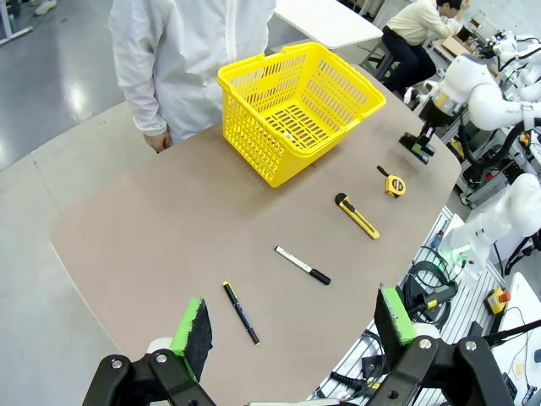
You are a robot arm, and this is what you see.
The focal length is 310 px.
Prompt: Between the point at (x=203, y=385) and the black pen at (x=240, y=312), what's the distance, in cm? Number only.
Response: 15.5

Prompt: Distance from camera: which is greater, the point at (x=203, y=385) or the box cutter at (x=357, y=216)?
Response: box cutter at (x=357, y=216)

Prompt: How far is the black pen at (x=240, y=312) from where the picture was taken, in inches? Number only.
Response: 21.6

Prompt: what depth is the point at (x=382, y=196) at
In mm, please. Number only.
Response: 797

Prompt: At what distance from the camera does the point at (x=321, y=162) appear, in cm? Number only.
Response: 78.7

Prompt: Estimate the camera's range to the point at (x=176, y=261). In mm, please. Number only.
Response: 565

